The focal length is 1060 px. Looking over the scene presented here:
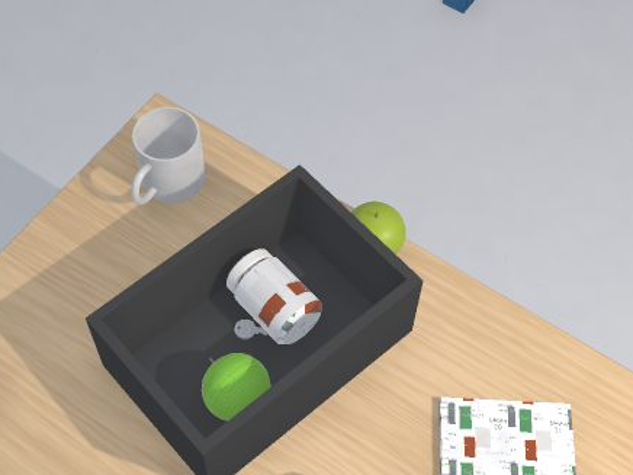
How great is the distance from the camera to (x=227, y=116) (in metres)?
2.157

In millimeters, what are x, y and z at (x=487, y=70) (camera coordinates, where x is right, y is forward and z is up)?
(352, 2231, 345)

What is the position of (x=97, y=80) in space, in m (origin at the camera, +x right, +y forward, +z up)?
(-0.456, 2.201, 0.327)

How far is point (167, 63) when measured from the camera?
222.8 cm

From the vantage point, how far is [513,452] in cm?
114.8

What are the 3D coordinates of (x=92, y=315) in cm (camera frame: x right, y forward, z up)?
(-23.6, 110.2, -8.2)

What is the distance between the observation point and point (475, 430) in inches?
45.68

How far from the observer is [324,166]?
2.098 m

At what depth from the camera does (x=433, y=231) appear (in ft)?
6.639

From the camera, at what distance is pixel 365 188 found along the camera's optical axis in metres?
2.072

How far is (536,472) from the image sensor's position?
3.730 ft

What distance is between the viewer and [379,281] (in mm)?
1192
